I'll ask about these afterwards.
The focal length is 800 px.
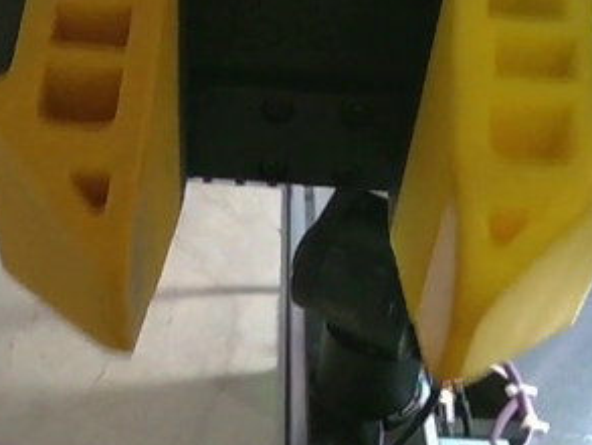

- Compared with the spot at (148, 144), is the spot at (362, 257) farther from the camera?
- Yes
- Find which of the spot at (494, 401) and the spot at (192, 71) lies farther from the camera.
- The spot at (494, 401)
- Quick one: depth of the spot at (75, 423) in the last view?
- Roughly 471mm
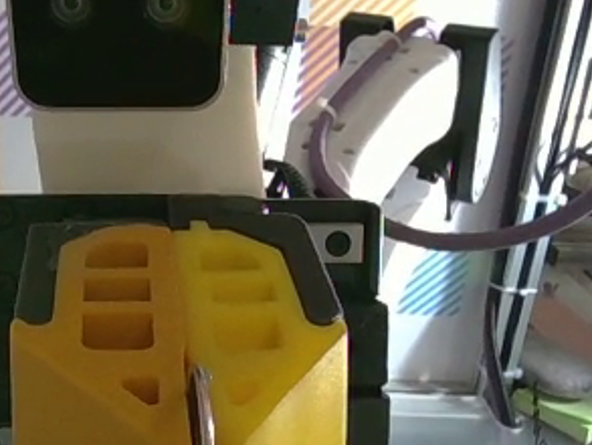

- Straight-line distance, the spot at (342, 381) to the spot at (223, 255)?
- Roughly 34mm
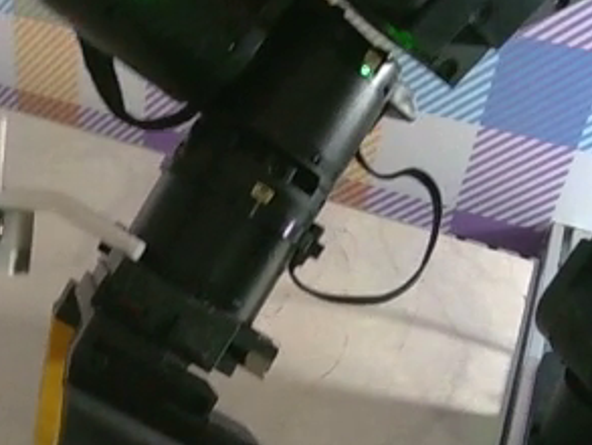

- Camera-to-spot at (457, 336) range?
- Roughly 617mm
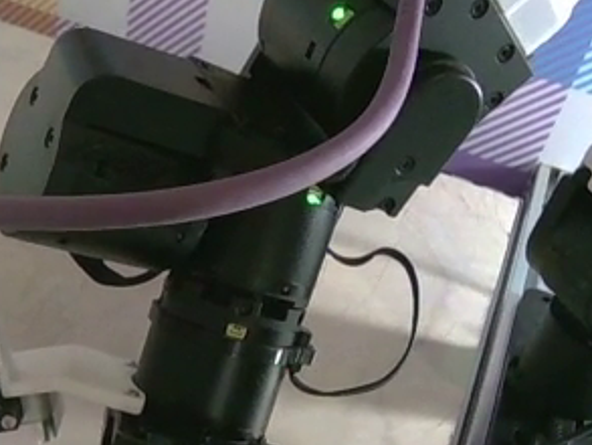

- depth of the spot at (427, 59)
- Roughly 249mm
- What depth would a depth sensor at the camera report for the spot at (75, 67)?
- Roughly 231mm
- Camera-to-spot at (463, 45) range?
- Roughly 254mm
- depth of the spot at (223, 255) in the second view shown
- Roughly 138mm
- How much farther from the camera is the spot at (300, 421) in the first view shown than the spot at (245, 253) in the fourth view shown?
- 218mm
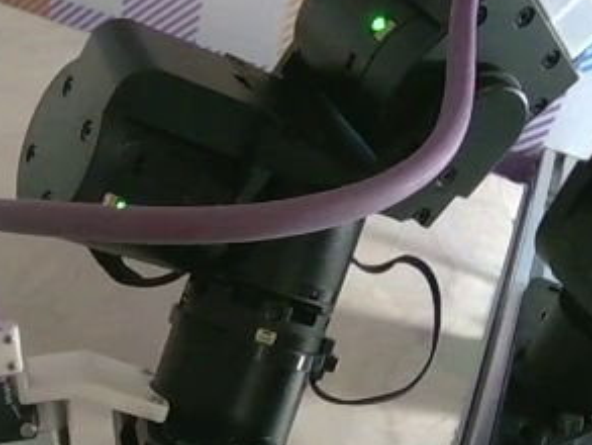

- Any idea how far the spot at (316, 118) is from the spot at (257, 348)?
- Roughly 80mm
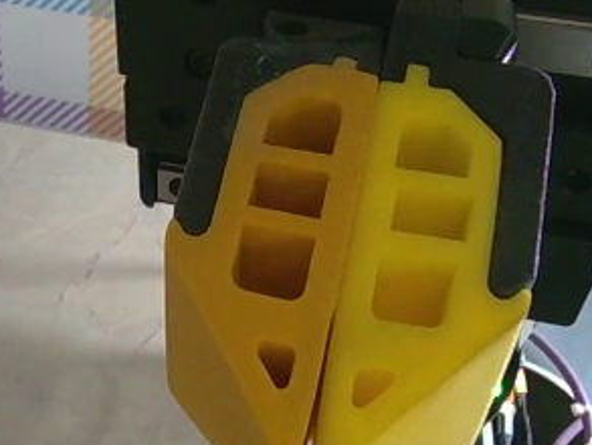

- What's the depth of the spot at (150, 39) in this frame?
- Roughly 149mm
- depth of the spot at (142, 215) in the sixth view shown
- Roughly 603mm
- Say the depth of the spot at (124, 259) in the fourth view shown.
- Roughly 254mm
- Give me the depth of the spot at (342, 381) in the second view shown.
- Roughly 116mm
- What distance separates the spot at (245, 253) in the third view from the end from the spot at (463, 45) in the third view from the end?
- Roughly 94mm
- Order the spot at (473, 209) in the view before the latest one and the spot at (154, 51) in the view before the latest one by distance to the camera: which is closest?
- The spot at (154, 51) in the view before the latest one
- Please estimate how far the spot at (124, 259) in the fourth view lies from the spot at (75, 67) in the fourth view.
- Roughly 63mm
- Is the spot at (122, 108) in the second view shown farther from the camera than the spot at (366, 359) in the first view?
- No
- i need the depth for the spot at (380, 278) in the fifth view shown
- Roughly 551mm
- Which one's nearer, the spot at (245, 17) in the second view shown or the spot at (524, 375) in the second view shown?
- The spot at (245, 17) in the second view shown
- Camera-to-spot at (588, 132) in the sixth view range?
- Roughly 155mm
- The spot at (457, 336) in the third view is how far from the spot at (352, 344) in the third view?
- Roughly 86mm
